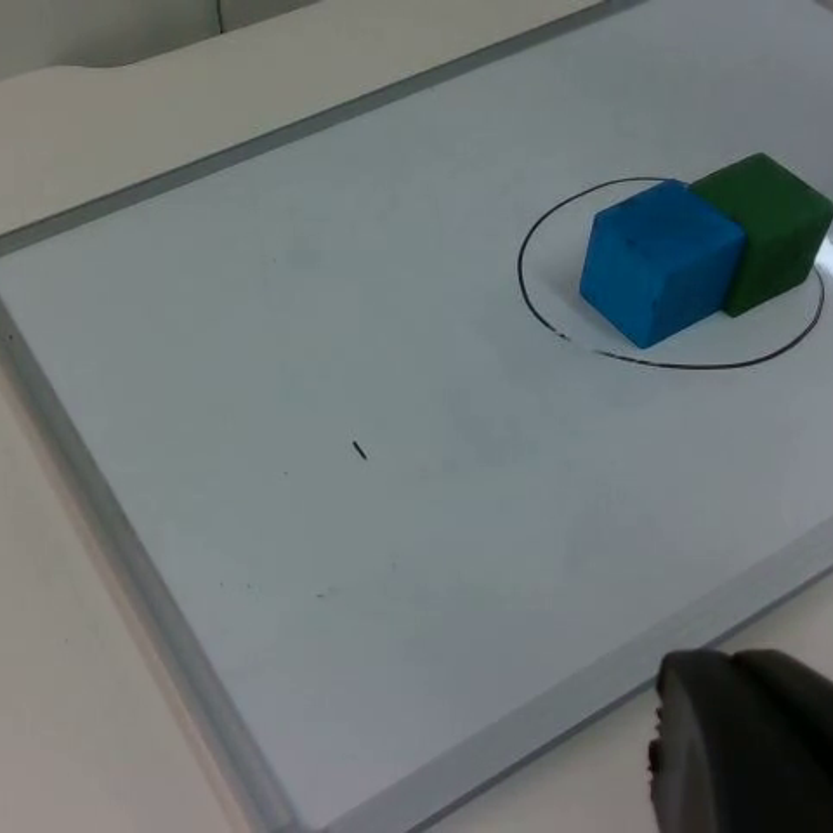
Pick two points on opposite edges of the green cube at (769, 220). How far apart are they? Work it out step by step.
Real size ≈ 6.7 cm
Opposite edges: (752, 157), (789, 291)
Apparent size = sqrt((789 - 752)^2 + (291 - 157)^2) = 139 px
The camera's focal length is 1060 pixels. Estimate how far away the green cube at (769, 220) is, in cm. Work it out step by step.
Depth = focal length * real size / apparent size = 1060 * 6.7 / 139 = 51.1 cm
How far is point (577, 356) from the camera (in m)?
0.513
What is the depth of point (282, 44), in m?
0.723
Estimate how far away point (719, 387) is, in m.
0.495
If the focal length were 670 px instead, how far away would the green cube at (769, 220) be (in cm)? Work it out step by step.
Depth = focal length * real size / apparent size = 670 * 6.7 / 139 = 32.3 cm
